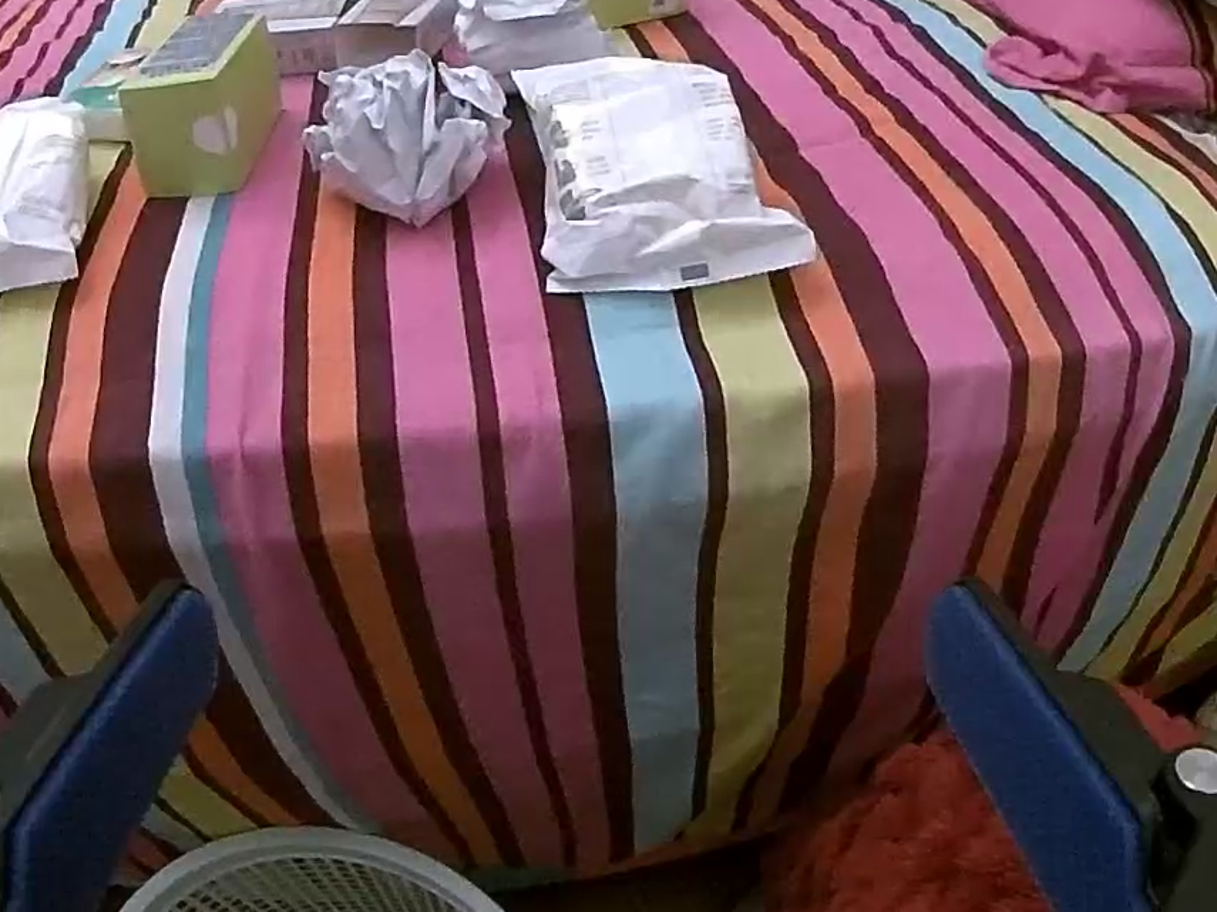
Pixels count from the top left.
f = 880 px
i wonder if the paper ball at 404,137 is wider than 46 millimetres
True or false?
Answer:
True
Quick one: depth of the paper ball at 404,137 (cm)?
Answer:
Approx. 30.5 centimetres
